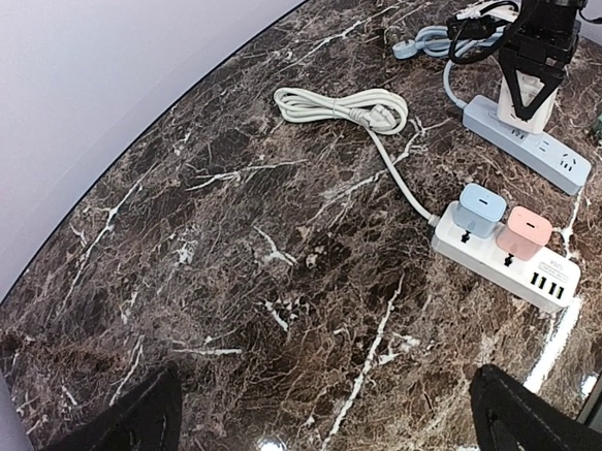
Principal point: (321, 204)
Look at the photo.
> what's the x/y/z offset of the pale blue adapter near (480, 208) from the fingertips in meters? camera axes: x right, y up, z backward
(0.138, 0.050, -0.200)
> I'm trying to figure out where the pink plug is compared to the tips of the gripper fingers. Can you give me x, y, z in meters? The axes follow the camera: x right, y up, z backward.
(0.173, 0.026, -0.180)
